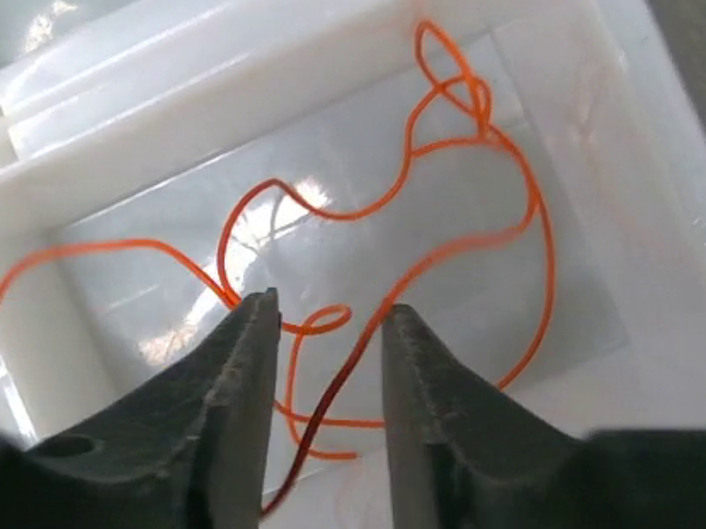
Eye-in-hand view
> In this picture, how far from the camera is the point at 696,325?
That's 14.7 cm.
> What distance separates the point at 199,313 from the camera?
Approximately 22.0 cm.
> I need to know if the point at 475,39 is closer than 10 cm to the camera. True or false?
False
> Which is more close to camera, the point at 152,303 or the point at 114,101?
The point at 114,101, it seems.
> Is the point at 259,463 farther from the camera than the white tray near 705,315? True or false?
False
> How far off is the point at 371,455 from whoever took this picture?
Somewhere near 21.9 cm.
